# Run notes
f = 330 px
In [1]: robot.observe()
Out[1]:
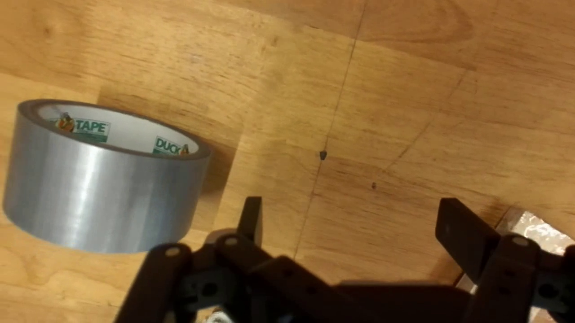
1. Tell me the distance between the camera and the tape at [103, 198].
about 13.9 centimetres
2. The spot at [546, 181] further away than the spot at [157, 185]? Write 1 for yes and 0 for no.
1
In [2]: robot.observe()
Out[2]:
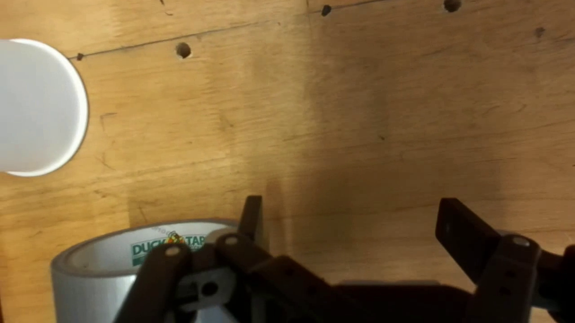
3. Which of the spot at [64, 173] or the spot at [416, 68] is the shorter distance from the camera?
the spot at [416, 68]
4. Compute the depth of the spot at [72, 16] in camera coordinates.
about 21.1 centimetres
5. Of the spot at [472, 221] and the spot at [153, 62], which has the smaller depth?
the spot at [472, 221]
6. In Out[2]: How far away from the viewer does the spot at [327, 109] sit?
about 19.7 centimetres
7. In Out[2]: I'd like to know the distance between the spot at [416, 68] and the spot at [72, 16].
about 21.7 centimetres
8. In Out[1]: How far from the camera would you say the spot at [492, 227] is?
about 24.1 centimetres
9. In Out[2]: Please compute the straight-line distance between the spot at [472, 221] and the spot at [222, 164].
about 13.9 centimetres
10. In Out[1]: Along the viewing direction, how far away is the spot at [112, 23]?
about 20.6 centimetres
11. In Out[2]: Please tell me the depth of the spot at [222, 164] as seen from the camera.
about 20.7 centimetres
